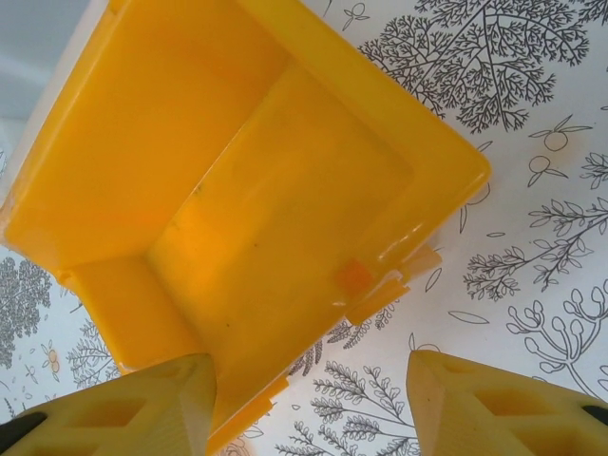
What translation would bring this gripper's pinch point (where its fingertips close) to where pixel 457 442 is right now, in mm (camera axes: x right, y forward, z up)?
(26, -28, -3)

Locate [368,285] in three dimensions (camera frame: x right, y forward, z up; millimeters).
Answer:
(15, 93, -14)

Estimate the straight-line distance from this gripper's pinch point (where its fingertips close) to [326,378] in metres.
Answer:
0.08

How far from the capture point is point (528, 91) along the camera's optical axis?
0.13 metres

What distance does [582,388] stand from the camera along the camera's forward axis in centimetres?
12.2

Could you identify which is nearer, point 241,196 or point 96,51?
point 96,51

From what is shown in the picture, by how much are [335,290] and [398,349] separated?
0.07m

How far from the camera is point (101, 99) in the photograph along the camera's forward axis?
12.9cm

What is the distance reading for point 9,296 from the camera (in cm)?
30.1

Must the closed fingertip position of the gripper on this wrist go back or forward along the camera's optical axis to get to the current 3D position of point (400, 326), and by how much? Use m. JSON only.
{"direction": "forward", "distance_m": 0.058}

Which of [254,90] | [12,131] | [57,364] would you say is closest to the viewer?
[254,90]

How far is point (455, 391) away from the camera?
0.07 m

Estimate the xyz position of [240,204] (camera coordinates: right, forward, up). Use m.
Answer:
(-0.032, 0.182, 0.011)

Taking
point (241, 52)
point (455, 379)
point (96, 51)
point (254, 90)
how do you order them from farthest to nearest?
point (254, 90) → point (241, 52) → point (96, 51) → point (455, 379)

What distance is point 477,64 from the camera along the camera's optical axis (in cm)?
13.9

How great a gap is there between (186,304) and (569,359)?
171 mm

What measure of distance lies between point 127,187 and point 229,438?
118mm

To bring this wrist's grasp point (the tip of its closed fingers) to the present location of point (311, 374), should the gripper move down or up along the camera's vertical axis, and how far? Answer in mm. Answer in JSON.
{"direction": "down", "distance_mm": 32}

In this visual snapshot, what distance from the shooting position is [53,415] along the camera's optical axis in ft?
0.21

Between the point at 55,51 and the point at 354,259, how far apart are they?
0.30m

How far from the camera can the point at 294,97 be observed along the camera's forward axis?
0.543ft

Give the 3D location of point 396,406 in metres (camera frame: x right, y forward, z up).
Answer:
(0.037, 0.152, -0.073)

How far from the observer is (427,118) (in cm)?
8.7

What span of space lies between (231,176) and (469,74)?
0.11m

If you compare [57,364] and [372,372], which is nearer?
[372,372]

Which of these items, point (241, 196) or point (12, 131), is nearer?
point (241, 196)

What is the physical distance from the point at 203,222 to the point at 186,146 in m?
0.04
